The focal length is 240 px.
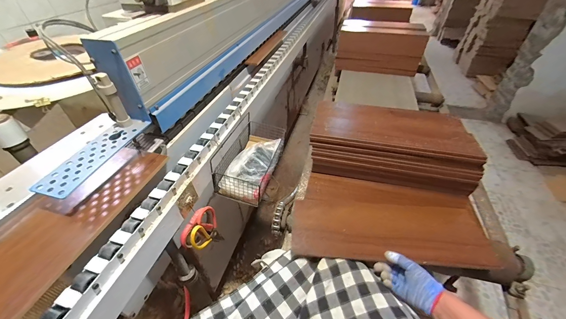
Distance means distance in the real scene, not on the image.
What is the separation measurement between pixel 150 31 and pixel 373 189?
790mm

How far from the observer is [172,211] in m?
0.513

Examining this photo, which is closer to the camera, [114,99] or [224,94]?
[114,99]

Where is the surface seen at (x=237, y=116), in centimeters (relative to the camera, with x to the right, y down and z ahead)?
(-13.8, -13.0, 74.0)

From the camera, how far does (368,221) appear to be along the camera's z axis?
2.124ft

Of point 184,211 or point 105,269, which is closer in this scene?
point 105,269

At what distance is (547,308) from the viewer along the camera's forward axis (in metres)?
1.252

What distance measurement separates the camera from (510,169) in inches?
80.91

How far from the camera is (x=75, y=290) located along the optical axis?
14.03 inches

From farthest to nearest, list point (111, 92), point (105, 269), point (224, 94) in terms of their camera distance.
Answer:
point (224, 94), point (111, 92), point (105, 269)

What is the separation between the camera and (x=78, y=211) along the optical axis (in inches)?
17.61

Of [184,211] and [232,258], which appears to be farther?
[232,258]

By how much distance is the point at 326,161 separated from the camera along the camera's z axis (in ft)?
2.539

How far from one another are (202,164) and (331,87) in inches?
43.88

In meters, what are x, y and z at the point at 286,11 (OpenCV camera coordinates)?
(0.021, -0.899, 1.471)

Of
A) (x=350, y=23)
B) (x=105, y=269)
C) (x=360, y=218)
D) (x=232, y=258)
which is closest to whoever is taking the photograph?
(x=105, y=269)

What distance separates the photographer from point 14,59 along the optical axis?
3.284 ft

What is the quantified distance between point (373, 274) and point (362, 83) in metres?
1.133

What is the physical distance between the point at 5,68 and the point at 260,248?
4.435 feet

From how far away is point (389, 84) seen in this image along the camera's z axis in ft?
4.504

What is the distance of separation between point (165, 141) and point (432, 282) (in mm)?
685

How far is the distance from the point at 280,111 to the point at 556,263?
6.003ft

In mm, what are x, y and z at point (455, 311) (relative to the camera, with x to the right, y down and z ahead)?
(327, 287, 459)
